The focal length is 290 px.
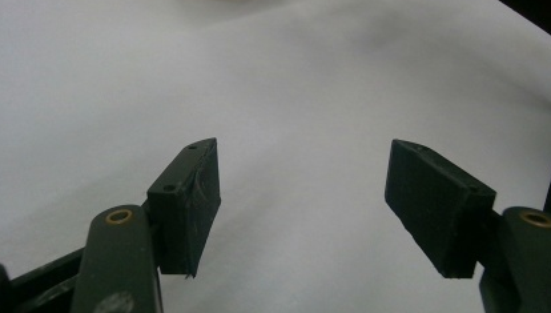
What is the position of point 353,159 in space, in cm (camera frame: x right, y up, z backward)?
(5.3, -0.2, -19.5)

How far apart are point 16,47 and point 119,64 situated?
0.053 metres

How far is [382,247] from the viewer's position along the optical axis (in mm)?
168

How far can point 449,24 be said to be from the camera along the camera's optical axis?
1.146ft

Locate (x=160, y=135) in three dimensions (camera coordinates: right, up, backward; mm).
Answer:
(-65, 12, -161)

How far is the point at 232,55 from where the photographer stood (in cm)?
21.2

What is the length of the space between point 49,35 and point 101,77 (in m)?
0.044

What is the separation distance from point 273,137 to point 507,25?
0.418 meters

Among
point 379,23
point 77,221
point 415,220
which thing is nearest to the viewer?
point 415,220

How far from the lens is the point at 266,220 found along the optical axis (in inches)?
6.10

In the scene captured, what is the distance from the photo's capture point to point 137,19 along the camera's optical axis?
8.00 inches

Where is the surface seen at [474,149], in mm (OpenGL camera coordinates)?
(167, 6, -241)

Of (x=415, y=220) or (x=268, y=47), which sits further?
(x=268, y=47)

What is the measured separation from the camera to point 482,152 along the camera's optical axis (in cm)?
24.2

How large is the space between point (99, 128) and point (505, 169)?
29.9 centimetres

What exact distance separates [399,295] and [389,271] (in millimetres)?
13

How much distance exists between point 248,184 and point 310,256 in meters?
0.051

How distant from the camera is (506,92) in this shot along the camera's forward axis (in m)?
0.306

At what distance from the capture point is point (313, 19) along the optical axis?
271 millimetres

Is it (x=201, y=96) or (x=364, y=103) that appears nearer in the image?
(x=201, y=96)

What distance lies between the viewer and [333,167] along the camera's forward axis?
0.187 m

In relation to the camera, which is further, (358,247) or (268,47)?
(268,47)

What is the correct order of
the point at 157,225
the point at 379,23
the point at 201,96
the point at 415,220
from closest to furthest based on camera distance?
the point at 157,225 < the point at 415,220 < the point at 201,96 < the point at 379,23
